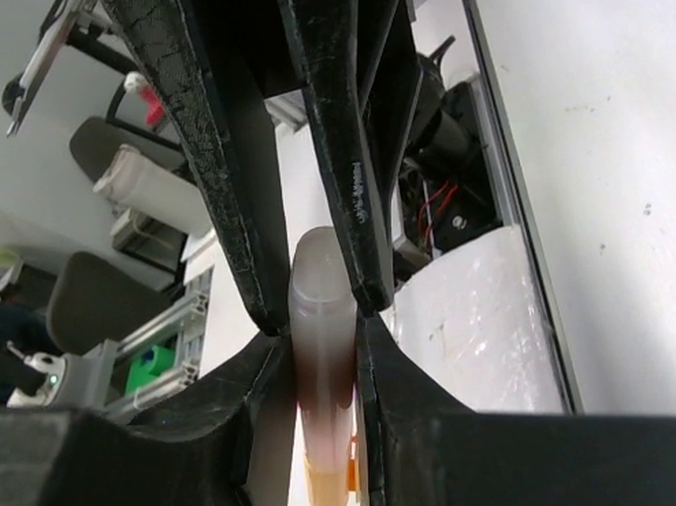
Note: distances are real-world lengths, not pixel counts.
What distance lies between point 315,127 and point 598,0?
520 mm

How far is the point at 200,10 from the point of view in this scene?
0.10m

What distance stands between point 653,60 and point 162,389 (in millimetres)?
751

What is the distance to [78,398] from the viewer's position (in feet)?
3.02

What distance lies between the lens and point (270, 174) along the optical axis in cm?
11.2

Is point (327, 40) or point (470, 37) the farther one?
point (470, 37)

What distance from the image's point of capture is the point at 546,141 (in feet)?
1.56

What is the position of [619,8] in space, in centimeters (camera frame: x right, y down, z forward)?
(25.5, -22.2, 47.4)

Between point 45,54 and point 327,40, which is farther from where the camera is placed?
point 45,54

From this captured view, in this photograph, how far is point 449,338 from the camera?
1.516ft

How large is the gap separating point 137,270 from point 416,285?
2.52m

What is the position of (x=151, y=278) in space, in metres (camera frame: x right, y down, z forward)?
(-0.981, 0.132, 2.840)

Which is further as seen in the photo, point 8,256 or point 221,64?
point 8,256

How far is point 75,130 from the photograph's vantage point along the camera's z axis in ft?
8.66

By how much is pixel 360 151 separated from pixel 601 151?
1.310 ft

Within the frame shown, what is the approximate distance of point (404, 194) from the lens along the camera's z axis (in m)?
0.59

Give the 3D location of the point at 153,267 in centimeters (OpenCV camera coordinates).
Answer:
(-96.3, 7.4, 282.8)

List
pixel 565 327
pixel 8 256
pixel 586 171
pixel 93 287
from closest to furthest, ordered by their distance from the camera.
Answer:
pixel 565 327, pixel 586 171, pixel 93 287, pixel 8 256

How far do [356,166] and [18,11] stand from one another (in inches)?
100.47

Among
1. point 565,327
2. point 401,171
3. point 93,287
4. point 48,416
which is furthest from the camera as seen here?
point 93,287

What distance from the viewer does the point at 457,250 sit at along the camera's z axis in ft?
1.61

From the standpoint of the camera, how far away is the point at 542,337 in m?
0.40
